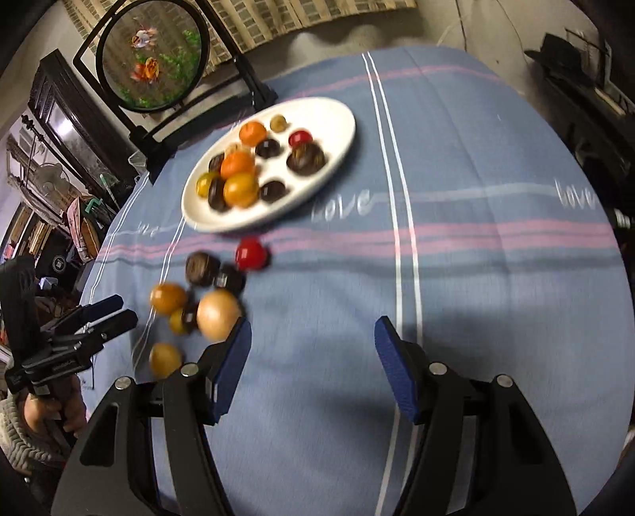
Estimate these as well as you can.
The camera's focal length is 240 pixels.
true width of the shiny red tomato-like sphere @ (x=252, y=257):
1.2 inches.
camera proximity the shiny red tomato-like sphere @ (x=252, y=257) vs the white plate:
The shiny red tomato-like sphere.
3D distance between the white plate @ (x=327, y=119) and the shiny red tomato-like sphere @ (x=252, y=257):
8.7 inches.
